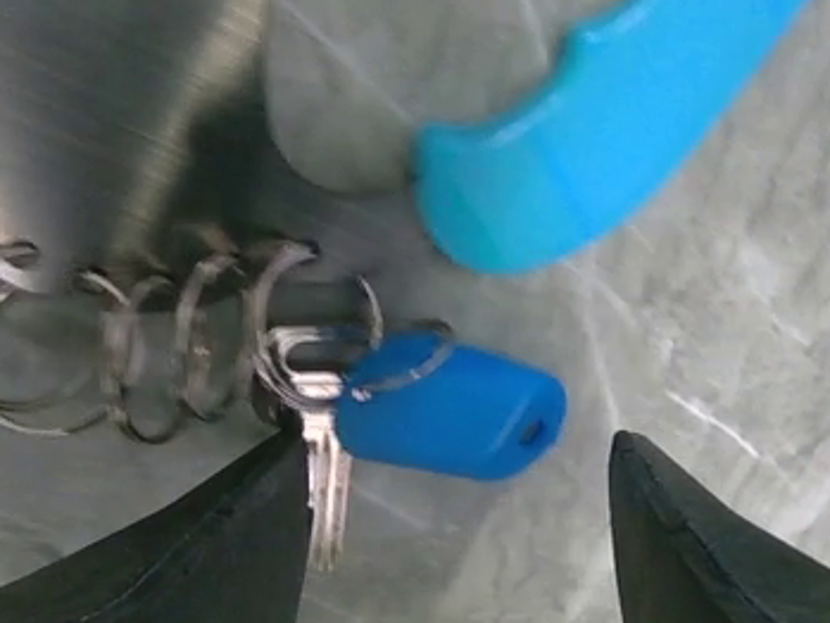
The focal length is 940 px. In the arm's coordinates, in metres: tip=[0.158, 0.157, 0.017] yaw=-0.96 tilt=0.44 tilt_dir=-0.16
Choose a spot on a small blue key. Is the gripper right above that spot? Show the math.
Small blue key: at (483, 412)
Going straight down, the gripper lands at: (452, 445)
Offset right in the image ≈ 0.005 m
Offset up in the image ≈ 0.005 m
Image right, in the arm's axes = (cos(yaw), sin(yaw)) = (cos(-0.96), sin(-0.96)) = (0.574, -0.819)
Image up, in the arm's axes = (-sin(yaw), cos(yaw)) = (0.819, 0.574)
Move = offset right × image right + offset up × image up = 0.005 × (0.574, -0.819) + 0.005 × (0.819, 0.574) = (0.007, -0.001) m
Goal = tip + move = (0.158, 0.157) + (0.007, -0.001) = (0.165, 0.156) m
Distance to move = √(0.007² + (-0.001)²) = 0.007 m
Lined up (within 0.02 m)? 0.007 < 0.02, so yes
